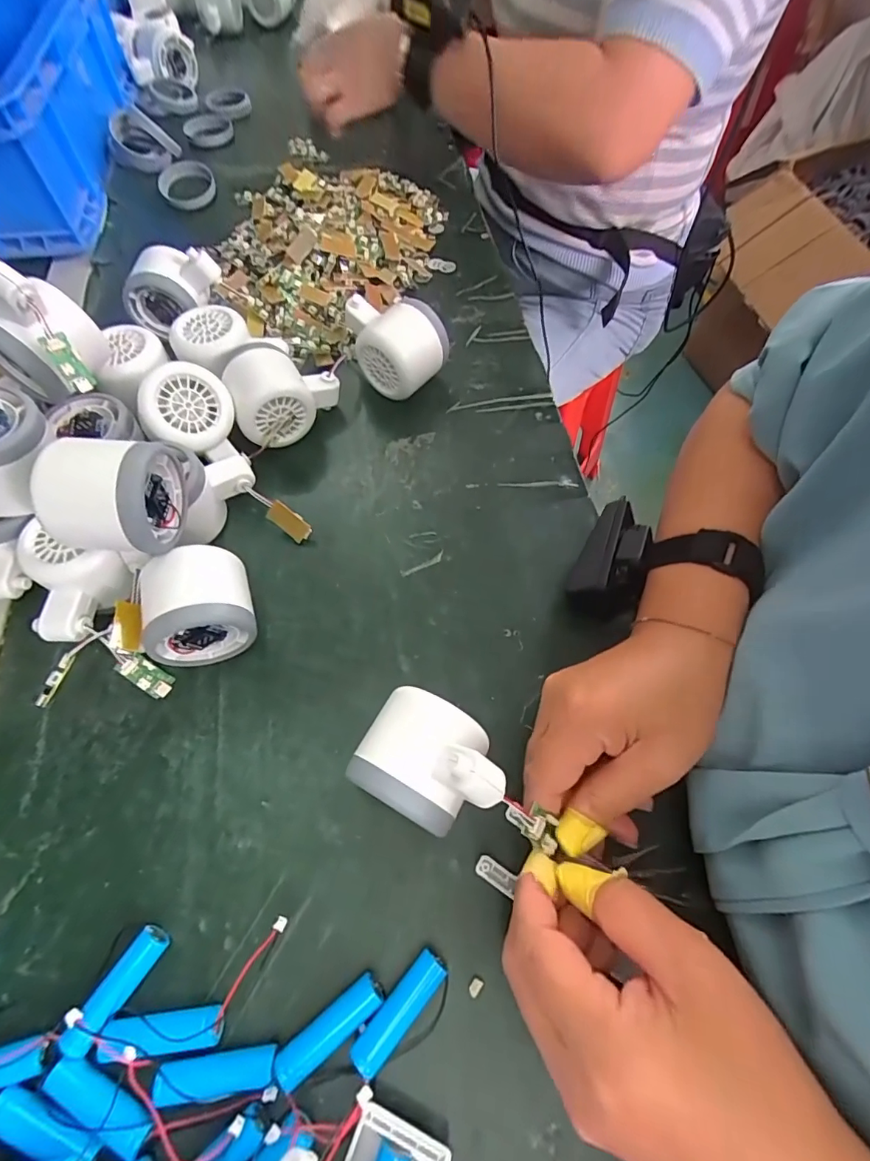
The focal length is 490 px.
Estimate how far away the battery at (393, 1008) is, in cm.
22.4
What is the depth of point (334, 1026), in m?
0.216
